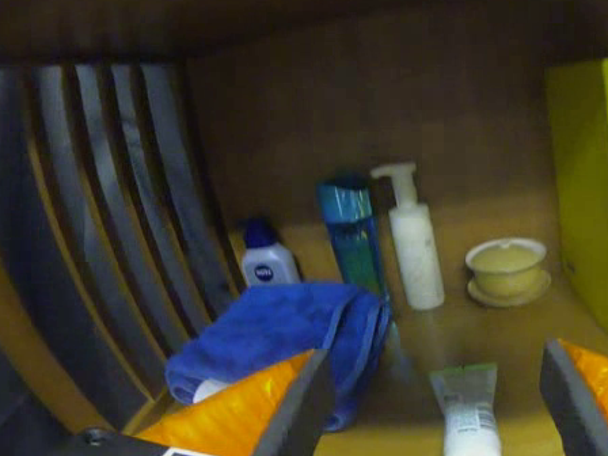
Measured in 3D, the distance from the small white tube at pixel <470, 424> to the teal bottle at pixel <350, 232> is 254 mm.
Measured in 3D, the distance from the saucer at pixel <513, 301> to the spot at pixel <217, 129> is 412 mm.
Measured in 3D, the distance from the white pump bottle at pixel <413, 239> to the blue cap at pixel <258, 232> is 181 mm.
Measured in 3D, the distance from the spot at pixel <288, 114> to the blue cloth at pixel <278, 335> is 281 mm.
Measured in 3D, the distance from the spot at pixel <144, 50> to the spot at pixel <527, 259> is 471 mm.
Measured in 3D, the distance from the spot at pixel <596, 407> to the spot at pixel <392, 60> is 439 mm.
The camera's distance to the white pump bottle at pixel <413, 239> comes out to 461 mm.
